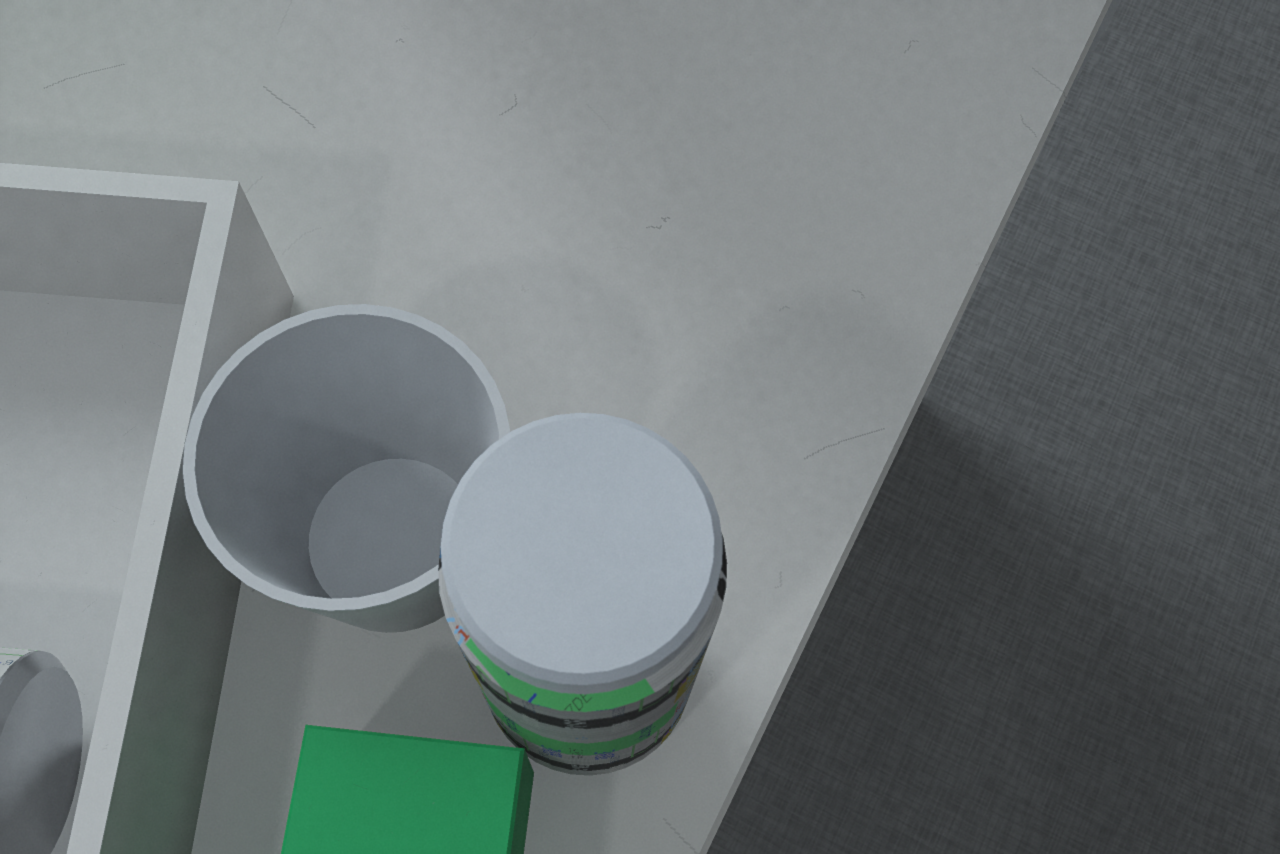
Question: Check: the jar seen at (583, 587) nearer than 19 inches to camera? Return a boolean.
Answer: True

Question: Determine the distance from the spot at (1073, 824) to the cup seen at (340, 460). Give it in inches. No need to be exact.
Answer: 34 inches.

Question: What is the direct line distance between the spot at (189, 272) and the jar seen at (583, 587)? Give it in inches. No need to be exact.
Answer: 9 inches.

